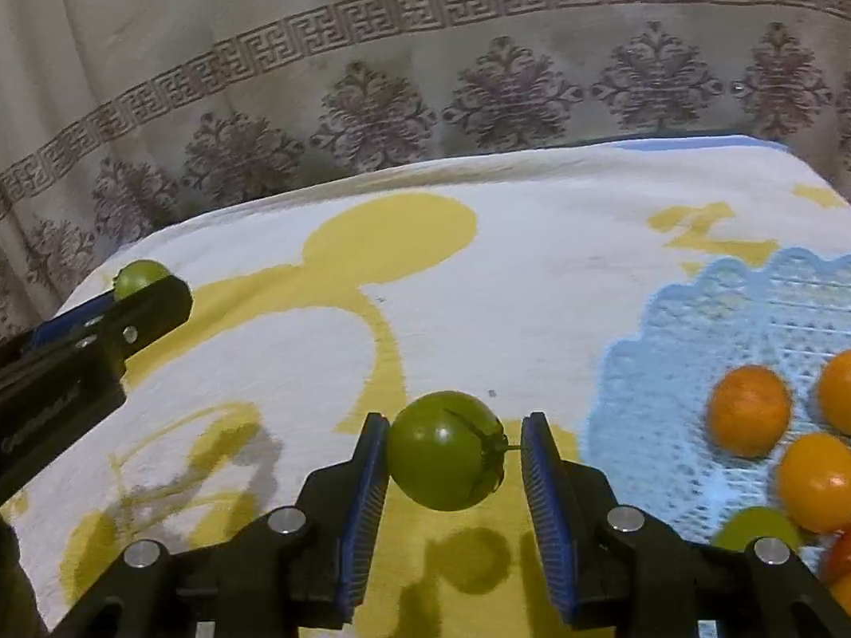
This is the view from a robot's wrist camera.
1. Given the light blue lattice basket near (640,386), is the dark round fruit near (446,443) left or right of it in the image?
left
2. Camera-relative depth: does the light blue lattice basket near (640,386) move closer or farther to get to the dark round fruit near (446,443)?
closer
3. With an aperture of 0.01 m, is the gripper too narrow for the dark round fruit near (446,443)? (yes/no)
Yes
